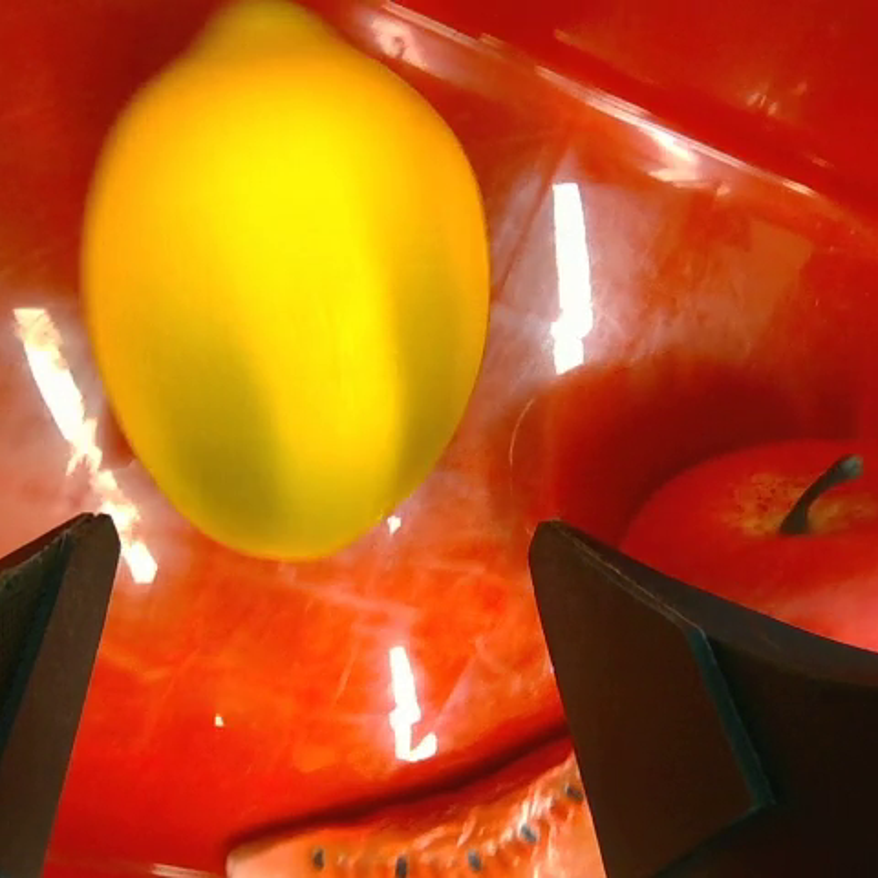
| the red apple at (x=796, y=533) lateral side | right |
